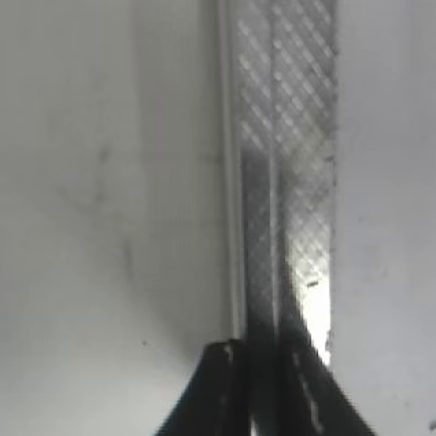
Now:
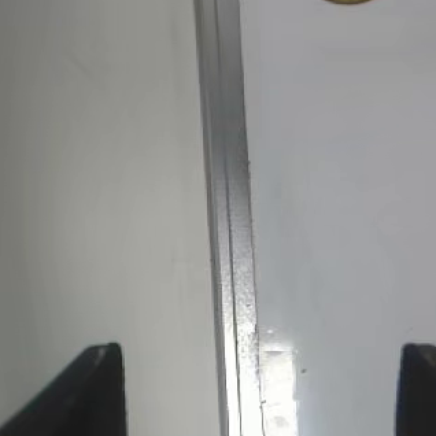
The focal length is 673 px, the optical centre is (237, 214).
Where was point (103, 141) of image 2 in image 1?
out of view
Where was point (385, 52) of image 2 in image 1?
out of view
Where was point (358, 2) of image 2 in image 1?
out of view
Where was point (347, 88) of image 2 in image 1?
out of view
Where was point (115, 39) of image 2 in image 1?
out of view
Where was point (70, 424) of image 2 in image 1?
on the gripper
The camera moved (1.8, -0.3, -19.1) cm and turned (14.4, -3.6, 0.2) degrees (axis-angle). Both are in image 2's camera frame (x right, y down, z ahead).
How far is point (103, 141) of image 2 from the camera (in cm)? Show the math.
In image 1: out of view, so can't triangulate
Depth ≈ 29.3 cm
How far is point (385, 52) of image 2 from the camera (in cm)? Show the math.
In image 1: out of view, so can't triangulate
Depth ≈ 30.3 cm
